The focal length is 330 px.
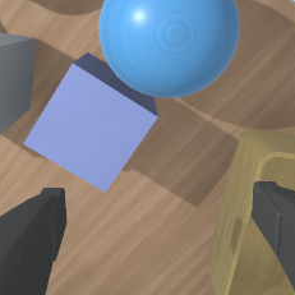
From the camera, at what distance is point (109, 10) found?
0.437 ft

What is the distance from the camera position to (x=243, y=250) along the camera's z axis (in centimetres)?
24.1

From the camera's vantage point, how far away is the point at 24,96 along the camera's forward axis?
18.4cm

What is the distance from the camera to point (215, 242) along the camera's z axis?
0.766 ft

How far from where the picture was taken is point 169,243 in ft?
0.790

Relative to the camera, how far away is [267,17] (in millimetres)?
184
